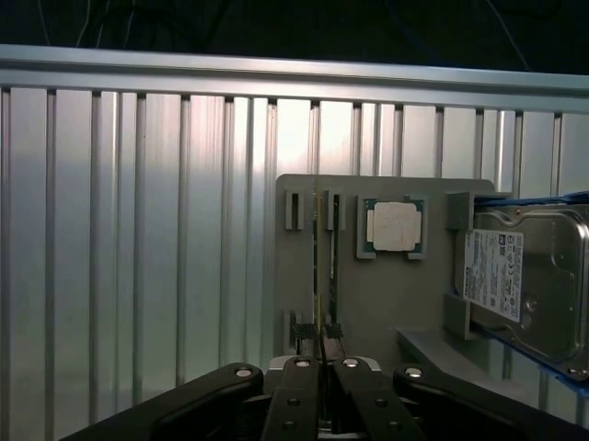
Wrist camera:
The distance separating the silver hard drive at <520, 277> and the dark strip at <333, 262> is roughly 5.7 inches.
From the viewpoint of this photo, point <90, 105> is 12.9 inches away.
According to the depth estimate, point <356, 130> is 13.7 inches from the camera.
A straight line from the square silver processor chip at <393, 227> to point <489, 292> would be 3.6 inches long.
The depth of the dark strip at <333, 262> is 12.8 inches.
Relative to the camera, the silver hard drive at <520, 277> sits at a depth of 9.7 inches.
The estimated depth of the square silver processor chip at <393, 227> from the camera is 12.7 inches.
